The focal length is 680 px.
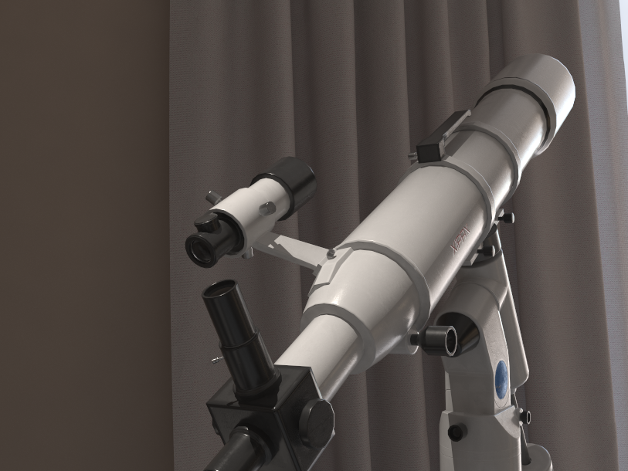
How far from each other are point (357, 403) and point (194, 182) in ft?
1.66

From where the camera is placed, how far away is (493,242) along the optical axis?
2.40 ft

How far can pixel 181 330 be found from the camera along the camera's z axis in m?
1.26

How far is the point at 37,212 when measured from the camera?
51.7 inches

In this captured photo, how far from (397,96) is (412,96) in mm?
126

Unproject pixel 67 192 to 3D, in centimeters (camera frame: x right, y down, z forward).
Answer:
(-46, -8, 133)

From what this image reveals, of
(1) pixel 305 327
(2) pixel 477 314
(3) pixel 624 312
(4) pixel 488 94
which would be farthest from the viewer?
(3) pixel 624 312

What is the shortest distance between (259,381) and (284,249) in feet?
0.47

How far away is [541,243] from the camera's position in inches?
53.6

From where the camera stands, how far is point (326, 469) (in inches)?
52.4

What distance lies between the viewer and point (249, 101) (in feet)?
4.40

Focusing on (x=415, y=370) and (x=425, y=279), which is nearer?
(x=425, y=279)

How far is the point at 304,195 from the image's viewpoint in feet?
1.94

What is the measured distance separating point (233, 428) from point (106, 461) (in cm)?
99

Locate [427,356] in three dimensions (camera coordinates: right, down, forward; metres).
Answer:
(0.23, 0.25, 1.39)

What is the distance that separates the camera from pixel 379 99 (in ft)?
4.43

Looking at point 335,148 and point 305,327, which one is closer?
point 305,327

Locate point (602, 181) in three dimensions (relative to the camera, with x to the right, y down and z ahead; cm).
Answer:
(66, -12, 148)

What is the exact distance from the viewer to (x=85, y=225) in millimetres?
1334

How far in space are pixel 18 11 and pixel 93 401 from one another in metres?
0.74

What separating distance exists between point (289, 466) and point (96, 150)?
1.05 metres

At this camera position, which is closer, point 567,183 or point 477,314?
point 477,314

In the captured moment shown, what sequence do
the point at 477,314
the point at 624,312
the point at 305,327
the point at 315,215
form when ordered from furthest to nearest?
the point at 624,312, the point at 315,215, the point at 477,314, the point at 305,327
